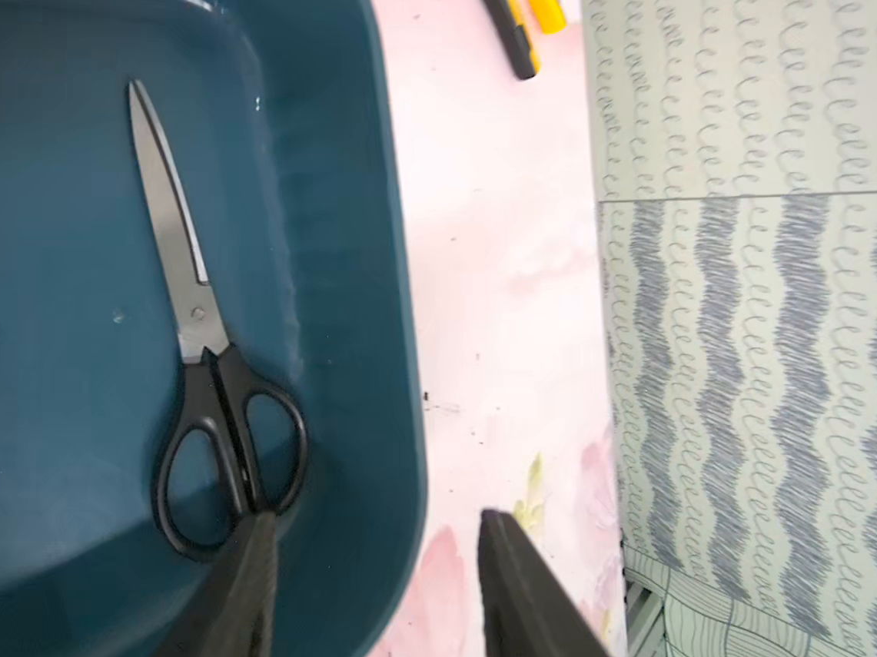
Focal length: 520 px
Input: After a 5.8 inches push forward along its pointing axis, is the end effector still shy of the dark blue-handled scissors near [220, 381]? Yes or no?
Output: No.
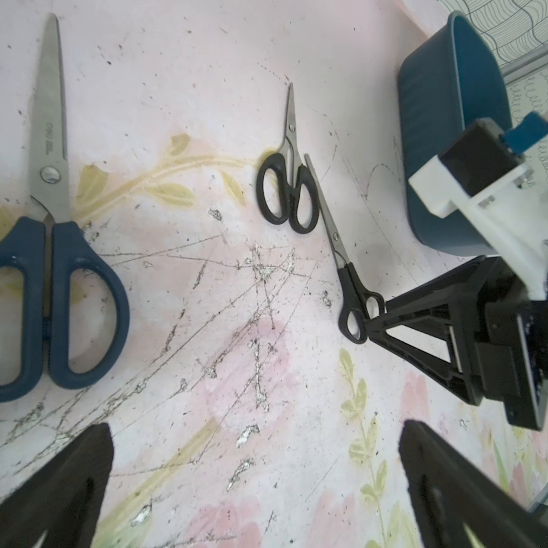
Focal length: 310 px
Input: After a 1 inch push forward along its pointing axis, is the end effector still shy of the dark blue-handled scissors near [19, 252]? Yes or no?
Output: Yes.
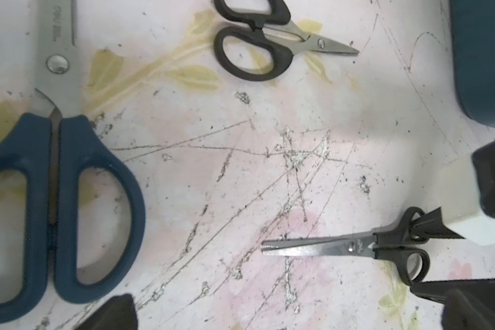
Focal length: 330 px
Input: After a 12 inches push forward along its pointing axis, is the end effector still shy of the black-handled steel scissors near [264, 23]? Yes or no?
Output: No.
